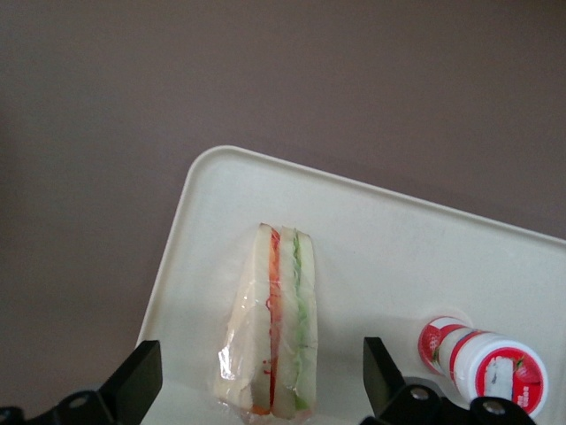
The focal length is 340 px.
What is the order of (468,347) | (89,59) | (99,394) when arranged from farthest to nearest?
1. (89,59)
2. (468,347)
3. (99,394)

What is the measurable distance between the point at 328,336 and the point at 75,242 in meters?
0.229

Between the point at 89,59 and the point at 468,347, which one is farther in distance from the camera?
the point at 89,59

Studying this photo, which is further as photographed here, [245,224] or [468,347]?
[245,224]

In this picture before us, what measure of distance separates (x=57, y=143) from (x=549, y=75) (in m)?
0.456

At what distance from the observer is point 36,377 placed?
28.0 centimetres

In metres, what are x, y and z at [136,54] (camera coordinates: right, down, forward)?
(-0.134, -0.146, 0.306)

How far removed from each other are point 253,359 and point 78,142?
0.240 m

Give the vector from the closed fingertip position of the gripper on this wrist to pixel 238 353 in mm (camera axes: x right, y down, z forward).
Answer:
(-17, 32, 49)

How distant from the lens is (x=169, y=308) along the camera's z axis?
284 mm

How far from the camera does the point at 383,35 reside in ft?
1.049

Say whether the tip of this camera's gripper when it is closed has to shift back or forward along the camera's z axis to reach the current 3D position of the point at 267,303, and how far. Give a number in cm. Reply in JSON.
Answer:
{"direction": "forward", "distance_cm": 5.1}

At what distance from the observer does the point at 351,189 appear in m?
0.301

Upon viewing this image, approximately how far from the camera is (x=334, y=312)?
0.291 m

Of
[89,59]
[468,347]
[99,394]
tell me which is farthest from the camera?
[89,59]

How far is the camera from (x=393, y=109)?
31.5cm

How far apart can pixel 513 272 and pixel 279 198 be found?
0.719ft

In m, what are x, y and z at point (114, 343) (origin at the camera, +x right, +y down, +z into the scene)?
(-0.143, 0.105, 0.285)

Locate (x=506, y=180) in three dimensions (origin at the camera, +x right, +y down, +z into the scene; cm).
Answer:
(20.4, -3.5, 31.5)

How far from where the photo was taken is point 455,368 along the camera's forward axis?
0.232 metres

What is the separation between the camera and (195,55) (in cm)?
30.9

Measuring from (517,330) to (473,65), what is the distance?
0.246 m

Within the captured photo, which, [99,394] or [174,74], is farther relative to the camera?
[174,74]

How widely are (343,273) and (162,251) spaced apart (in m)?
0.156

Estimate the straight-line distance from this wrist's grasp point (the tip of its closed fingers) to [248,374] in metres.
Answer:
0.054

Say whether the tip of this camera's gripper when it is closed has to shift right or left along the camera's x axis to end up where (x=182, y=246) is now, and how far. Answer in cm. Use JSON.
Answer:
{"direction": "left", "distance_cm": 7.4}

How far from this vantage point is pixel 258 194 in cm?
29.6
